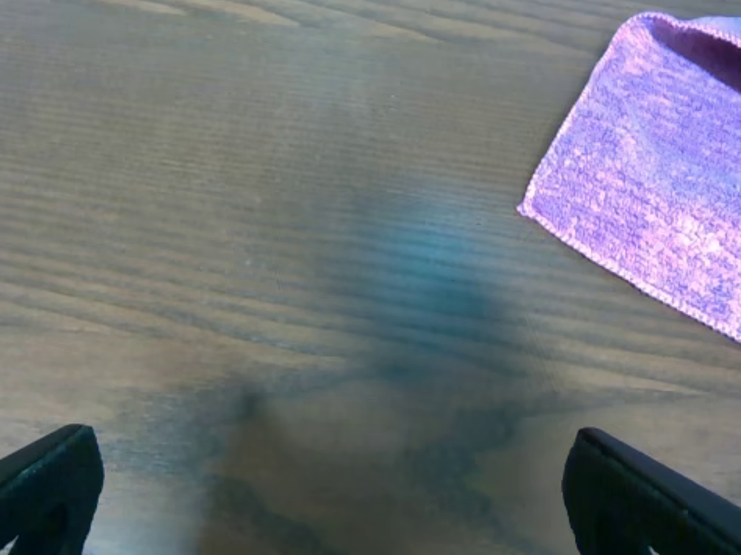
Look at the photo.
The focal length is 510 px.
Would moving the gripper 8 cm in its pointing direction leave it still before the purple cloth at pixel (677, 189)? Return a boolean.
true

With respect to the gripper, is the purple cloth located on the left or on the right?
The purple cloth? right.

Where is the purple cloth vertically relative to where my hand is pointing, in the wrist camera image?
The purple cloth is 0.7 cm up.

